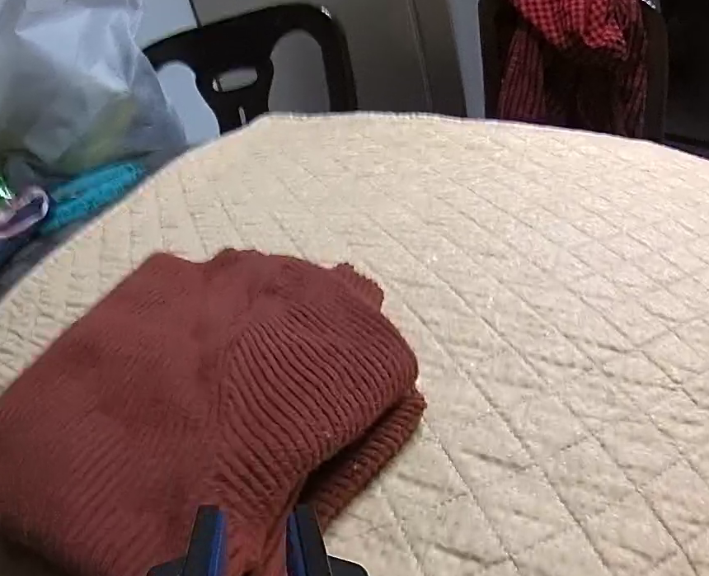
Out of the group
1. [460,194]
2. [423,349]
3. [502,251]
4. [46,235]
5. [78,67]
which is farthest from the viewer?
[78,67]

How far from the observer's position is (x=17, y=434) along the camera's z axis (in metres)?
0.171

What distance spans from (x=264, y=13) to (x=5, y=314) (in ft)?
2.039

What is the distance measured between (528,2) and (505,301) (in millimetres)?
857

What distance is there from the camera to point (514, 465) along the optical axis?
18.2 cm

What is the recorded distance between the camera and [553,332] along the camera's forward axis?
0.244 meters

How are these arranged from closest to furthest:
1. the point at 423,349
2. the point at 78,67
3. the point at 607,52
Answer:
the point at 423,349 → the point at 78,67 → the point at 607,52

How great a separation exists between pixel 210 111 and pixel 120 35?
0.697ft

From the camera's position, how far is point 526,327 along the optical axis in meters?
0.250

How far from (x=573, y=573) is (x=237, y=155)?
54.9cm

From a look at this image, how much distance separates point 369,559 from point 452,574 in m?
0.030

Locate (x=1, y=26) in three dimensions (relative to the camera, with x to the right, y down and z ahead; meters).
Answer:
(-0.513, -0.458, 0.588)

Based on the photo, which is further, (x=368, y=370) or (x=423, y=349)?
(x=423, y=349)

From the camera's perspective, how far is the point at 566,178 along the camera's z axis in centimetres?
40.2

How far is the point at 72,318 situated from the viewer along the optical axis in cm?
32.8

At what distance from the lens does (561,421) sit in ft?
0.645

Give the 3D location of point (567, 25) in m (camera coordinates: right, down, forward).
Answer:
(0.406, -0.492, 0.783)

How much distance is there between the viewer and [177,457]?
15.5 centimetres

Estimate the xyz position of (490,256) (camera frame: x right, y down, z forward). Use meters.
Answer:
(0.085, -0.022, 0.311)

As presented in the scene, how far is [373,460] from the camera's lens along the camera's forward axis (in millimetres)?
179

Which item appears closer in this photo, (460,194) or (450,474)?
(450,474)

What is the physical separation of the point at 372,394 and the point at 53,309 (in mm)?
295

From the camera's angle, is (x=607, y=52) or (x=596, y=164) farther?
(x=607, y=52)
